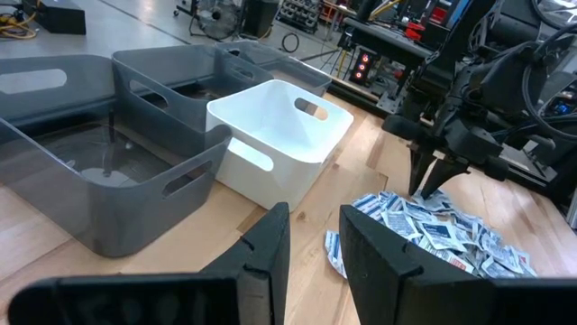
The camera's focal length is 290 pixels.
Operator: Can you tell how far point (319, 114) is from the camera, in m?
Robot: Estimated at 0.486 m.
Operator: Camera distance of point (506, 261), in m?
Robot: About 0.389 m.
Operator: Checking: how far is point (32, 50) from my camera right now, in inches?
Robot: Looks like 71.3 in.
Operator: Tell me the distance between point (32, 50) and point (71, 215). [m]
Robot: Around 2.266 m.
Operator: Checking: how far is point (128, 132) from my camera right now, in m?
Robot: That's 0.386 m.
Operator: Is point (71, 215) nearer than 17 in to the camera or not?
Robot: Yes.
